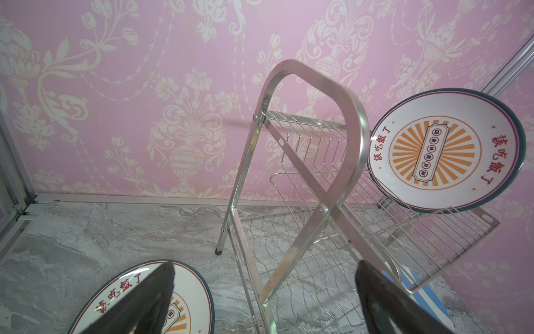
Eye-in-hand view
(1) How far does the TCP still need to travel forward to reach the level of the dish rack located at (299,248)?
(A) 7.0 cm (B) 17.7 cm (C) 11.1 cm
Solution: (A) 7.0 cm
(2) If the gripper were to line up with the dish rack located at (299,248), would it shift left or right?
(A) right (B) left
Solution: (A) right
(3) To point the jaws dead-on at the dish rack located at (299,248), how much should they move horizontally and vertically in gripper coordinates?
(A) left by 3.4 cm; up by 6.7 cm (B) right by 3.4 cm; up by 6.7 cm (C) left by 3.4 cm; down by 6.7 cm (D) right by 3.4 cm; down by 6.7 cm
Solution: (D) right by 3.4 cm; down by 6.7 cm
